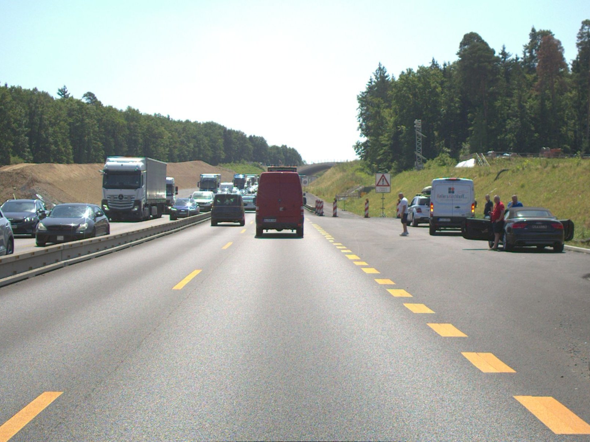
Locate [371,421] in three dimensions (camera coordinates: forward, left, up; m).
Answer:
(8.79, -0.53, -1.39)

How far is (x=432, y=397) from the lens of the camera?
990 cm

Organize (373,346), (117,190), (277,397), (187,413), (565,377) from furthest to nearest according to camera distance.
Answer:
1. (117,190)
2. (373,346)
3. (565,377)
4. (277,397)
5. (187,413)

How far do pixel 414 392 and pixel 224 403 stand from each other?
160 centimetres

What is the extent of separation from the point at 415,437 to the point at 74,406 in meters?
2.61

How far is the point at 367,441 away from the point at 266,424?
34.4 inches

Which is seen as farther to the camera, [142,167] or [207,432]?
[142,167]

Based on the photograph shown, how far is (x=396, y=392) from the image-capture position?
10104 millimetres

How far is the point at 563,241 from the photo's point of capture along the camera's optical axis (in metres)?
38.5

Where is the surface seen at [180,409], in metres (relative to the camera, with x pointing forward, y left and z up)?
(9.33, 0.85, -1.38)

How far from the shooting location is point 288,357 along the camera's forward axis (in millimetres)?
12251

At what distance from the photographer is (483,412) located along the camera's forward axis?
9212 millimetres

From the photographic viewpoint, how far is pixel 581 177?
202ft

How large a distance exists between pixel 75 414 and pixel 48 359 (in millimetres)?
3089

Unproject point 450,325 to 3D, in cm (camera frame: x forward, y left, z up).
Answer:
(1560, -192, -128)

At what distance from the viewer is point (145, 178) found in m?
79.4

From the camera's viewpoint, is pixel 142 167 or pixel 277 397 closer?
pixel 277 397

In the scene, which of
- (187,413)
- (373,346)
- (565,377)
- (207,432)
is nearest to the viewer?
(207,432)

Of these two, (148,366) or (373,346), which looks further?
(373,346)

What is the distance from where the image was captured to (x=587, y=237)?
4362cm

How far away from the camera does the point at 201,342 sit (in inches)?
531

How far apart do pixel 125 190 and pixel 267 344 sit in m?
65.5

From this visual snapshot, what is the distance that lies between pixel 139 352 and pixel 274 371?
1.91 m
